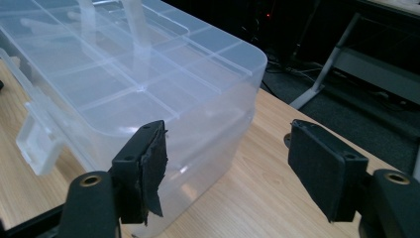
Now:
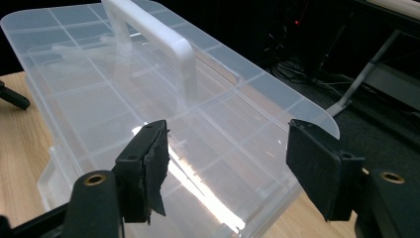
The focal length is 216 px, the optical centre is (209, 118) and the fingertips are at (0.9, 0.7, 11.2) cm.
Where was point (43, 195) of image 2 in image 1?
[22, 149]
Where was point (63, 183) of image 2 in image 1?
[41, 136]
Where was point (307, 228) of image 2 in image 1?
[268, 170]
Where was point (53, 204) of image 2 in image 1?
[34, 158]
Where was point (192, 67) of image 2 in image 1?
[138, 5]
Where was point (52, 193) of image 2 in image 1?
[32, 149]
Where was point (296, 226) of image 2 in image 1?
[257, 168]
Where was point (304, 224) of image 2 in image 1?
[265, 167]
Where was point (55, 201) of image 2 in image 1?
[36, 155]
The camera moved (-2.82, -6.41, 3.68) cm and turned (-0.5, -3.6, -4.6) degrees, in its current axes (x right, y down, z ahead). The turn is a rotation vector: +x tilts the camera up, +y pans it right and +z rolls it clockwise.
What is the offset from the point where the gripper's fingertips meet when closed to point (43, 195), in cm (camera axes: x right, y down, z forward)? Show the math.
Same point in image 1: (22, 149)
Lens distortion: small
Without the rotation = (22, 149) rotated by (0.5, 3.6, 4.6) degrees = (43, 132)
Shift in y = 132 − 195 = -63 px
Pixels from centre = 132 − 118 = 14 px
Depth = (focal length × move down − pixels from centre × move ahead) / shift = (216 × (-6.41) − 14 × 3.68) / (-63) = (-1384.56 − 51.52) / (-63) = -1436.08 / (-63) = 22.8 cm
Right of the camera ≈ -17.8 cm
Down from the camera ≈ 8.2 cm
Offset = (right, down, depth) − fingertips = (-17.8, 8.2, 22.8) − (0.9, 0.7, 11.2) = (-18.7, 7.5, 11.6) cm
Between the fingers? no
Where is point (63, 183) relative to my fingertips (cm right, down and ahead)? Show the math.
Same point in image 1: (41, 136)
Lens distortion: small
Without the rotation = (41, 136) rotated by (0.5, 3.6, 4.6) degrees = (61, 121)
Shift in y = 121 − 183 = -62 px
Pixels from centre = 121 − 118 = 3 px
Depth = (focal length × move down − pixels from centre × move ahead) / shift = (216 × (-6.41) − 3 × 3.68) / (-62) = (-1384.56 − 11.04) / (-62) = -1395.6 / (-62) = 22.5 cm
Right of the camera ≈ -15.4 cm
Down from the camera ≈ 6.8 cm
Offset = (right, down, depth) − fingertips = (-15.4, 6.8, 22.5) − (0.9, 0.7, 11.2) = (-16.3, 6.1, 11.3) cm
Between the fingers? no
